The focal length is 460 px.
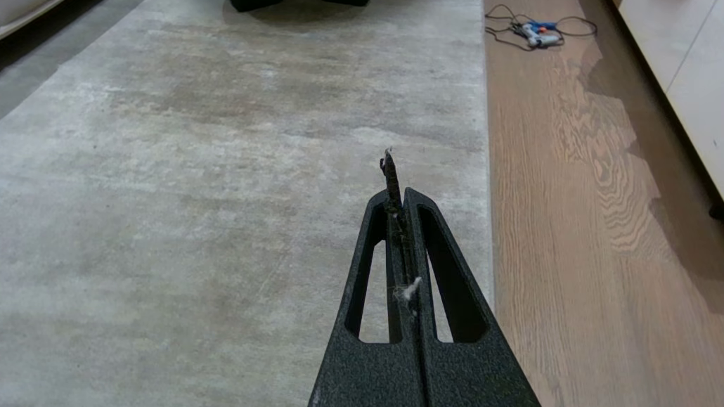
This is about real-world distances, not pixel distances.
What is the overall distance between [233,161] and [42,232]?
457 millimetres

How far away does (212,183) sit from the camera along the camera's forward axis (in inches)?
44.91

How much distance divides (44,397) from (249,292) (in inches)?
15.12

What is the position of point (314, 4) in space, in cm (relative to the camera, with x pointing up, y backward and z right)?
(80.9, -190.8, -19.2)

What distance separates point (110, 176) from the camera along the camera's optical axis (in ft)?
3.803

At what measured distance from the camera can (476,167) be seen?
1190 millimetres

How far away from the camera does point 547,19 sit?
1.842m

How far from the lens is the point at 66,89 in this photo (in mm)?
1440

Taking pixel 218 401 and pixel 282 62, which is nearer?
pixel 218 401

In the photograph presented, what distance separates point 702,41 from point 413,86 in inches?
29.08

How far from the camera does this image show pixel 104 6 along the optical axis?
6.198 ft

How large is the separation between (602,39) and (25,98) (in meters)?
1.966

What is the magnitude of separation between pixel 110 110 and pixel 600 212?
4.489 ft

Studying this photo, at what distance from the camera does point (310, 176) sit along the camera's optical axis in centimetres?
116.0

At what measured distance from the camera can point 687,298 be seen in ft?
2.975

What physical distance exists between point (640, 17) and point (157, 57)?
1.568 m

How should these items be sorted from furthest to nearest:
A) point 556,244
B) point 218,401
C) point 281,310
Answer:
point 556,244 > point 281,310 > point 218,401

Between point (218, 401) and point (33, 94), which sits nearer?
point (218, 401)

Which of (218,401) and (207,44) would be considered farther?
(207,44)

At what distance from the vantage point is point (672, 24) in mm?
1230

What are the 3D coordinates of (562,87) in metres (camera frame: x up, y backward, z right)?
(0.370, -1.480, 0.642)

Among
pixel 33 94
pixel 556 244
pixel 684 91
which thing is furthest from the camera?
pixel 33 94

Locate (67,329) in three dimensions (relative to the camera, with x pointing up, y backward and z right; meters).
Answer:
(-0.239, -0.855, -0.557)
